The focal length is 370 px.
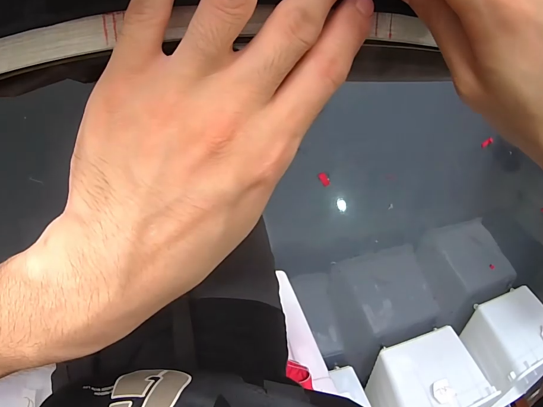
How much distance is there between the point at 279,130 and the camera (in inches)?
4.92

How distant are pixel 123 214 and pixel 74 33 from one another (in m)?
0.080

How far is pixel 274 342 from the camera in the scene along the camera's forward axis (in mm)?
463

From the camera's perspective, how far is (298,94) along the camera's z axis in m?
0.126

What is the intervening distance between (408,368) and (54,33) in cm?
238.3

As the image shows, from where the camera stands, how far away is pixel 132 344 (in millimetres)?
393

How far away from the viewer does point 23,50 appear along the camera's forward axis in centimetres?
11.7

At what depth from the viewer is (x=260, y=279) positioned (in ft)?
1.640

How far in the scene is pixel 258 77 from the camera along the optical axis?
116 millimetres

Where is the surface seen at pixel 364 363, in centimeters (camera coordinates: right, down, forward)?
(65.4, 107.7, 227.2)

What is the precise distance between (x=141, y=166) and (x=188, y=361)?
321mm

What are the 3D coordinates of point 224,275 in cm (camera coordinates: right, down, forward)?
(-6.0, 9.4, 47.1)

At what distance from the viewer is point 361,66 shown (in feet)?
0.849

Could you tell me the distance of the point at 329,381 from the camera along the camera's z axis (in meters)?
1.050

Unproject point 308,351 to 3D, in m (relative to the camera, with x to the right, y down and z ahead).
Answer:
(0.129, 0.485, 1.135)
